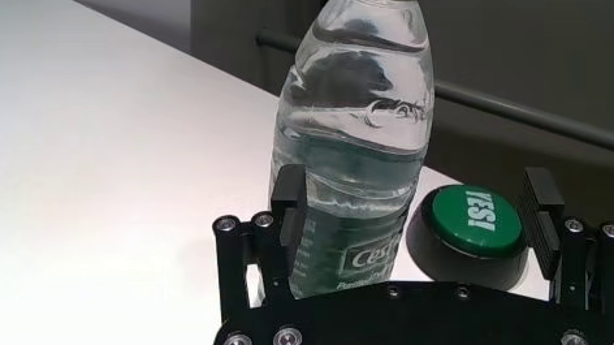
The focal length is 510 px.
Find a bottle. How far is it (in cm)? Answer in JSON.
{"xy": [358, 98], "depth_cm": 17.4}
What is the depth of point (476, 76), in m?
0.858
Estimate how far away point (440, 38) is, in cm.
85.2
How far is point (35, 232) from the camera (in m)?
0.308
